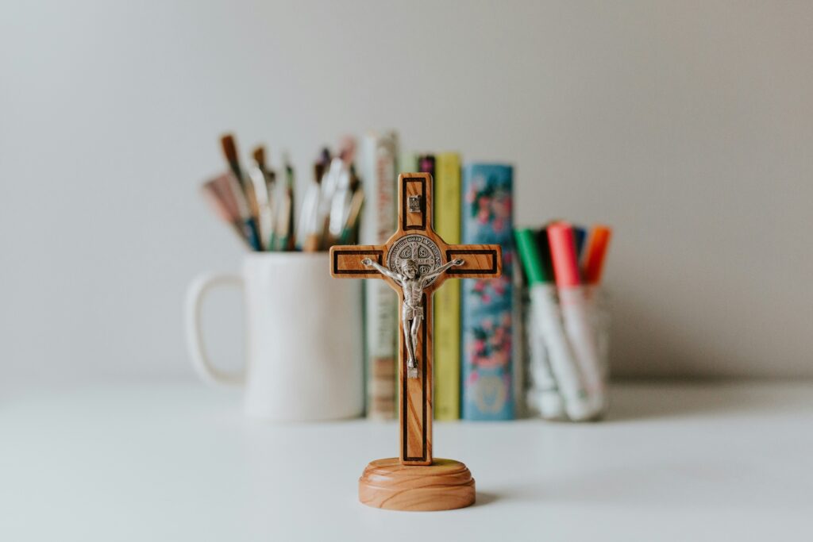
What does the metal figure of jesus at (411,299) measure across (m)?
~0.055 m

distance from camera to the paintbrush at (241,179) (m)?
~0.959 m

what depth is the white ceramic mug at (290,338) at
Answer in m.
~0.932 m

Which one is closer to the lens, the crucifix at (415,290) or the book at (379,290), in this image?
the crucifix

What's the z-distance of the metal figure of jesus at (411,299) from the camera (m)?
~0.743 m

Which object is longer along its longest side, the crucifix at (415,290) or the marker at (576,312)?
the crucifix

